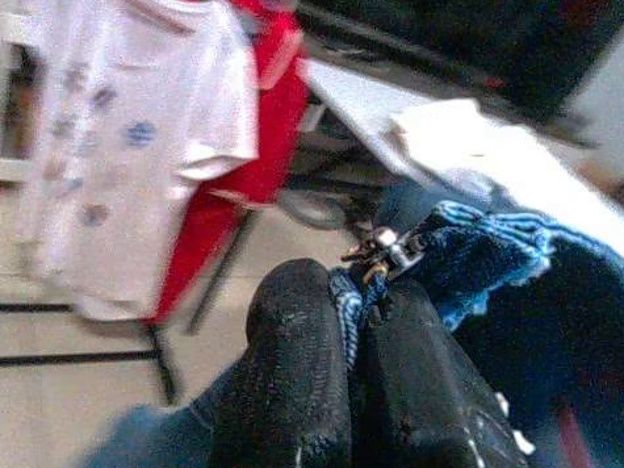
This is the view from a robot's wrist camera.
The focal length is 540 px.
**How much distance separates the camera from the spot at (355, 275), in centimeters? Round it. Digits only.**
8

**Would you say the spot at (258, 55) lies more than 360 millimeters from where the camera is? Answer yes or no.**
yes

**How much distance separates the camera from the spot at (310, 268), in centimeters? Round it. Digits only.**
8

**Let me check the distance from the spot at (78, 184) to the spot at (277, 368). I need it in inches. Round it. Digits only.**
34

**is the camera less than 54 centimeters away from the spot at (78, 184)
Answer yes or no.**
no

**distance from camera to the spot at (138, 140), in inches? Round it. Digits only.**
31

